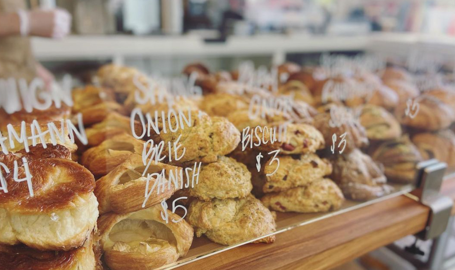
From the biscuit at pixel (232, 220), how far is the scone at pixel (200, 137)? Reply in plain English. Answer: Looks like 97 millimetres.
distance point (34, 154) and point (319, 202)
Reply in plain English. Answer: Looks like 323 millimetres.
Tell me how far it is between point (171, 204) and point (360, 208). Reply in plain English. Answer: Somewhere around 277 millimetres.
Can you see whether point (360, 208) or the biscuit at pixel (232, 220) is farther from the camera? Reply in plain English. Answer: Point (360, 208).
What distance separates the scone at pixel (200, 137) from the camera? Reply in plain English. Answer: 454 millimetres or so.
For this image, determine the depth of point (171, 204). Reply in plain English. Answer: Depth: 437 millimetres.
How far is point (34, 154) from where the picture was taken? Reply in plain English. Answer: I'd say 394 millimetres.
